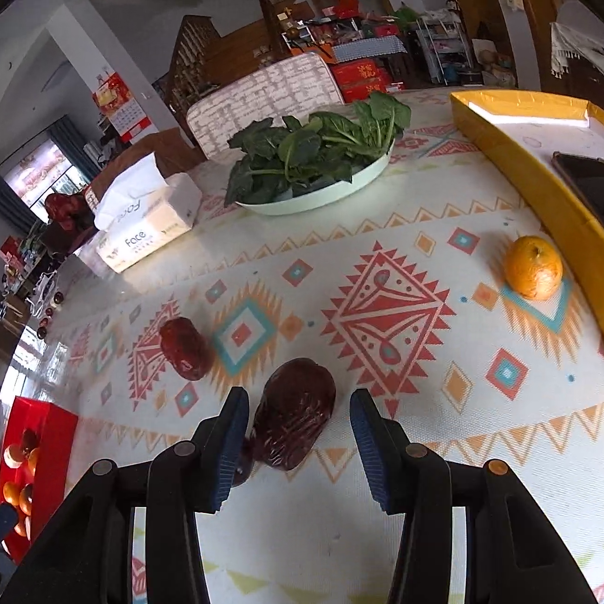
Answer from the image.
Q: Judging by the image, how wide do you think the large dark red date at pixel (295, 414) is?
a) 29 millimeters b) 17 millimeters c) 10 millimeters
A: a)
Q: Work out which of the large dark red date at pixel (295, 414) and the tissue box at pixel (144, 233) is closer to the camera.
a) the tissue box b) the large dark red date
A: b)
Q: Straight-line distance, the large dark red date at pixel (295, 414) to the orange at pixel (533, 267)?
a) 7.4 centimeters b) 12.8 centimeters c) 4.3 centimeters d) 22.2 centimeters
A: b)
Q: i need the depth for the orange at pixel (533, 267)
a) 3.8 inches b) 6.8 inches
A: a)
